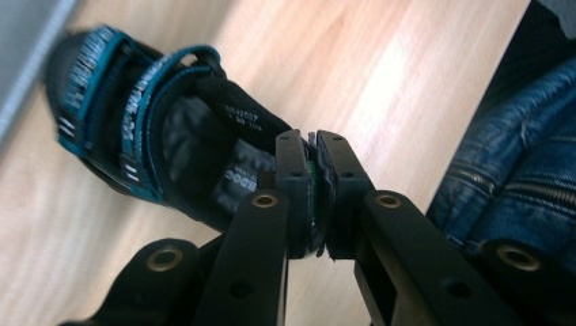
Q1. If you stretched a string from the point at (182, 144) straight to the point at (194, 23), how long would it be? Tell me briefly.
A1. Roughly 10.2 centimetres.

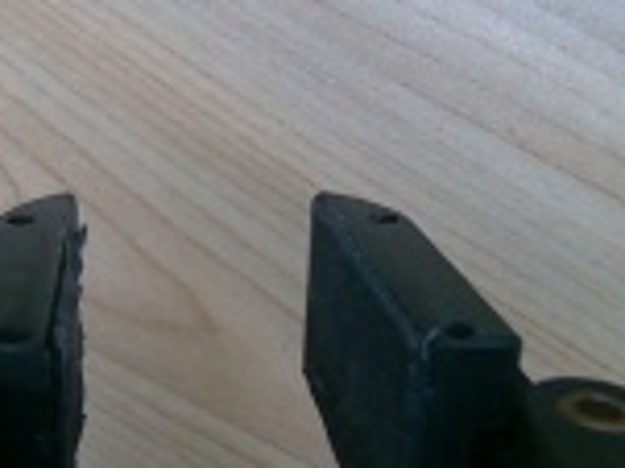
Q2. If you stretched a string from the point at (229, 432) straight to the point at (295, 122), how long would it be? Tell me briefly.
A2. Roughly 5.5 centimetres.

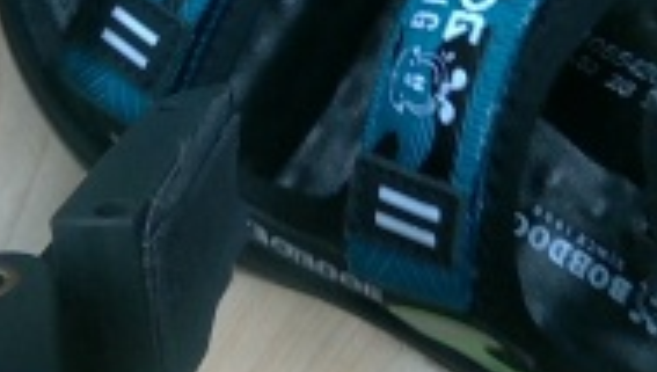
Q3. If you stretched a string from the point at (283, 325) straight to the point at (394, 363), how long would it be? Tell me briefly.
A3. Roughly 2.7 centimetres.

